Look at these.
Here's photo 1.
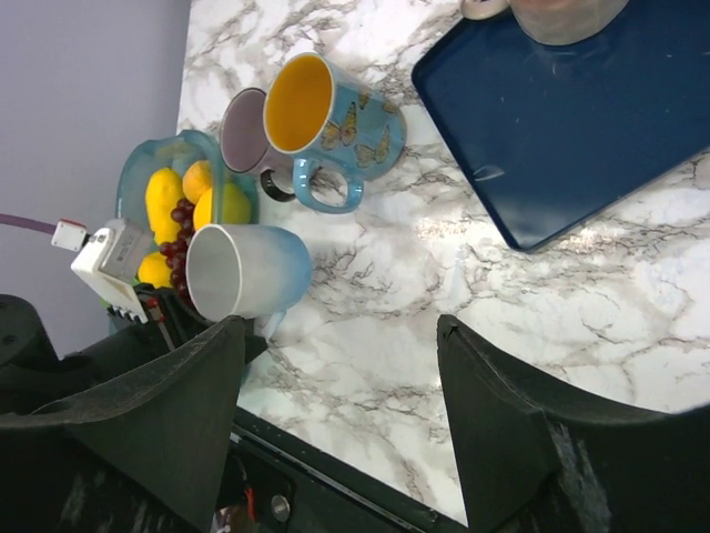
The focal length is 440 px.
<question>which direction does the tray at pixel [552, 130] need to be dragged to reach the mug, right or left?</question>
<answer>left</answer>
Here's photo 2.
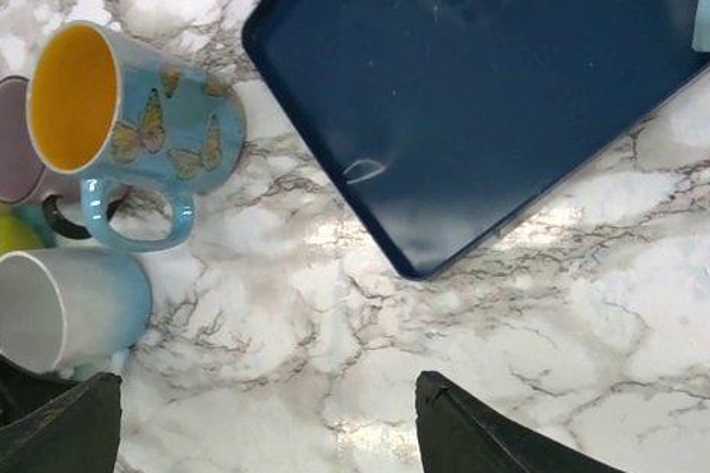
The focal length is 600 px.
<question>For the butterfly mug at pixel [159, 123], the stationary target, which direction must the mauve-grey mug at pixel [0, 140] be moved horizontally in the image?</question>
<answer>right</answer>
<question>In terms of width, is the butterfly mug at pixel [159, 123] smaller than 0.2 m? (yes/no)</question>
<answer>yes</answer>
